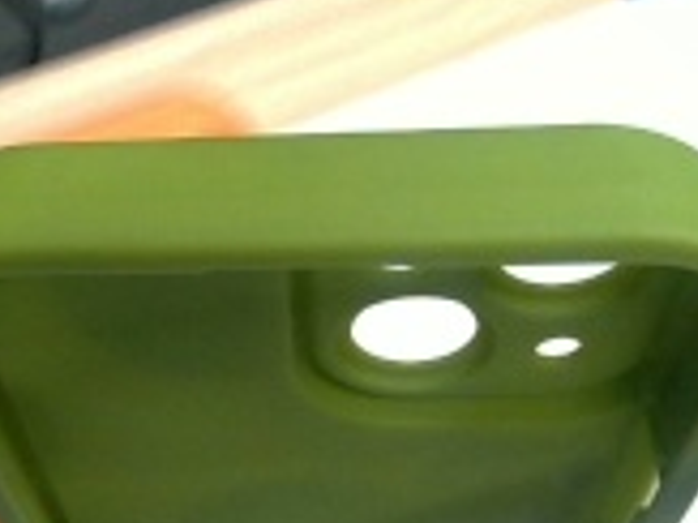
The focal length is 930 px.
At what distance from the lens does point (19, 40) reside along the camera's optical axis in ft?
4.449

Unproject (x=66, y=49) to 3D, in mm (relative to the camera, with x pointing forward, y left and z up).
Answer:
(1358, 432, 323)

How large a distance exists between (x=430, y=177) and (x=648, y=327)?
0.030 m

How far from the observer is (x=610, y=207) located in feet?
0.233

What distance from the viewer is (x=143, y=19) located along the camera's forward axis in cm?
140.8

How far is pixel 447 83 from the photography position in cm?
38.5

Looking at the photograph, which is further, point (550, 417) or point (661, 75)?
point (661, 75)

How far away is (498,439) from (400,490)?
0.044 ft

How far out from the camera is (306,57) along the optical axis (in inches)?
16.34

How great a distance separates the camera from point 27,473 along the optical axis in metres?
0.095

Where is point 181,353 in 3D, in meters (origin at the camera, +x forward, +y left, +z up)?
(0.087, 0.016, -0.009)

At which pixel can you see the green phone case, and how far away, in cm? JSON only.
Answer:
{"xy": [340, 392], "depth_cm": 9.3}

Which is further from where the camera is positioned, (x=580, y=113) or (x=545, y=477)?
(x=580, y=113)

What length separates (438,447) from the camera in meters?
0.099

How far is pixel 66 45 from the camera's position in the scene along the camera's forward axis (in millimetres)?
1362

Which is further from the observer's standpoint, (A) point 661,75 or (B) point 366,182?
(A) point 661,75

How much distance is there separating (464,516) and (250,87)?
0.315 m

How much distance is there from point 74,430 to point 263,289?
1.12 inches
